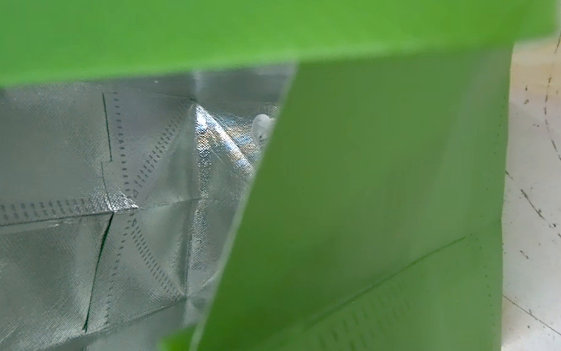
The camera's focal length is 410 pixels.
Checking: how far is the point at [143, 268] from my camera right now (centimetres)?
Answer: About 33.0 centimetres
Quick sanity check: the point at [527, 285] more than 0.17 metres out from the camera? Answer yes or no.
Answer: Yes
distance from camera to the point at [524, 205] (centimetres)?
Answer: About 23.4 centimetres
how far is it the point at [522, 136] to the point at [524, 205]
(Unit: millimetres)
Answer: About 41 millimetres
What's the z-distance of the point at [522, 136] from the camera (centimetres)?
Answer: About 23.5 centimetres
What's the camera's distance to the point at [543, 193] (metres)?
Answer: About 0.228 metres
